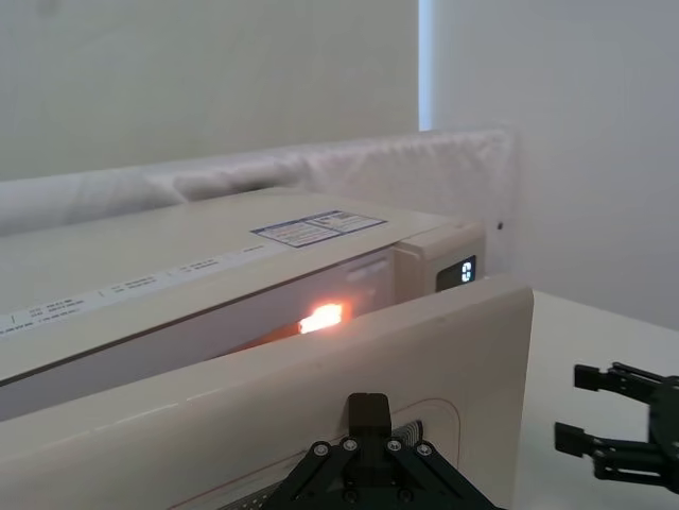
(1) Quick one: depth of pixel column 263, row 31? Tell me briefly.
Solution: From where the picture was taken, pixel column 263, row 31 is about 0.631 m away.
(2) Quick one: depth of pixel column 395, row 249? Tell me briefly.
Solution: From where the picture was taken, pixel column 395, row 249 is about 0.290 m away.
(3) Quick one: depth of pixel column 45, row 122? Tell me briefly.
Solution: From where the picture was taken, pixel column 45, row 122 is about 0.459 m away.
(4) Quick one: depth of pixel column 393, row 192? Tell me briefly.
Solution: From where the picture was taken, pixel column 393, row 192 is about 0.687 m away.
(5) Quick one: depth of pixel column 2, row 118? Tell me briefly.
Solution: From where the picture was taken, pixel column 2, row 118 is about 0.433 m away.
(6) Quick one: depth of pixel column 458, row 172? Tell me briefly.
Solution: From where the picture was taken, pixel column 458, row 172 is about 0.791 m away.
